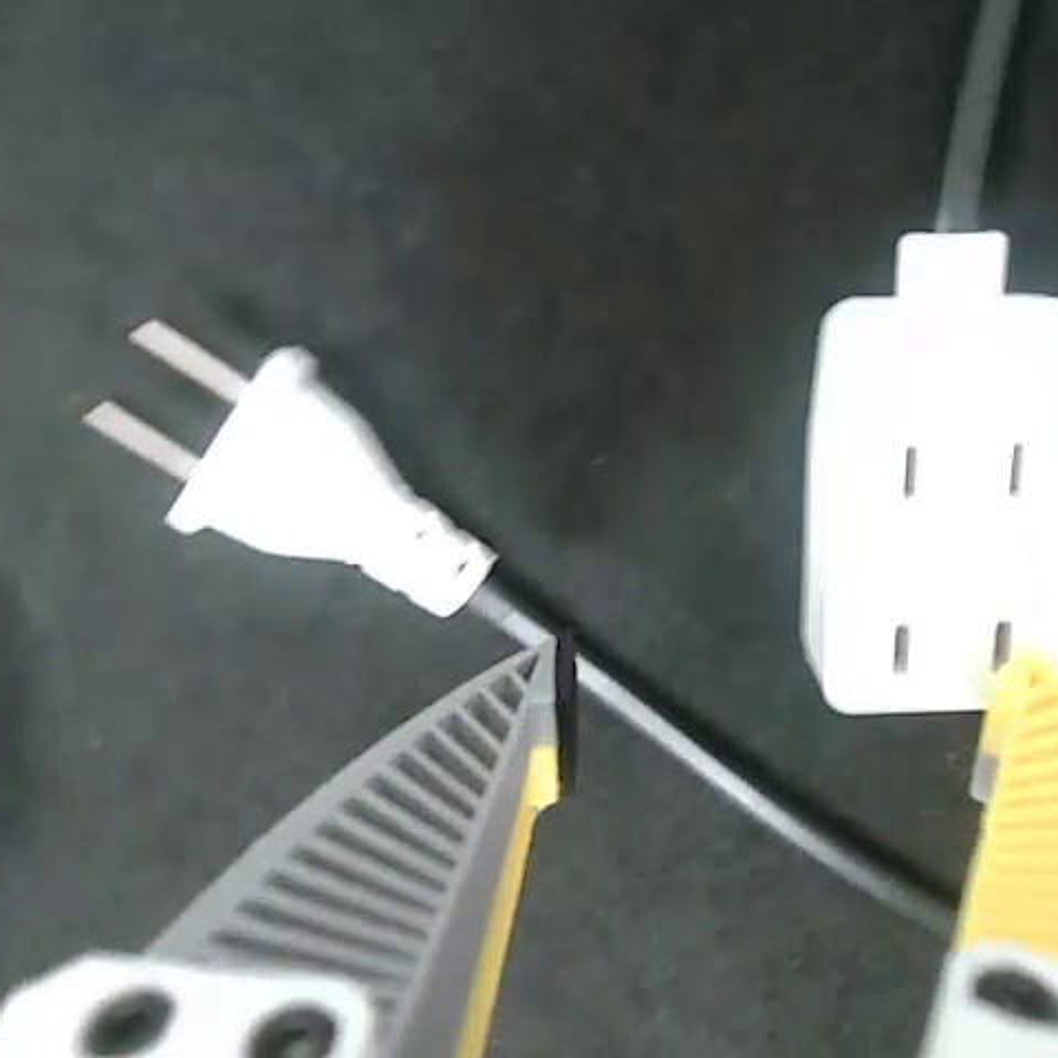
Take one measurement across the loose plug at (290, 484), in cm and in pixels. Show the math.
True size ≈ 2.3 cm
Opposite edges: (269, 551), (323, 383)
Apparent size = √((323 − 269)² + (551 − 383)²) = 176 px
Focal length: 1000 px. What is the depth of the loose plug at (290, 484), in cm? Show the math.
Depth = focal length × true size ÷ apparent size = 1000 × 2.3 ÷ 176 = 13.1 cm
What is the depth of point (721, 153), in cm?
11.9
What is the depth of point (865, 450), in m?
0.112
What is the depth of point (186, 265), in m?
0.127
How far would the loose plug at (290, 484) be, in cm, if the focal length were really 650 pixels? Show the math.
Depth = focal length × true size ÷ apparent size = 650 × 2.3 ÷ 176 = 8.5 cm
